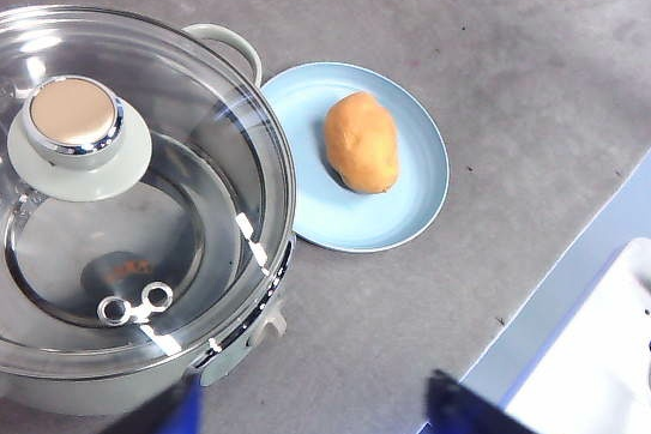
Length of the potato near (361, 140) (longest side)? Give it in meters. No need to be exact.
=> 0.09 m
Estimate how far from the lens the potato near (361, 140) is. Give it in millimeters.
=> 471 mm
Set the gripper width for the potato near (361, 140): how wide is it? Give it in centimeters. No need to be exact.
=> 6 cm
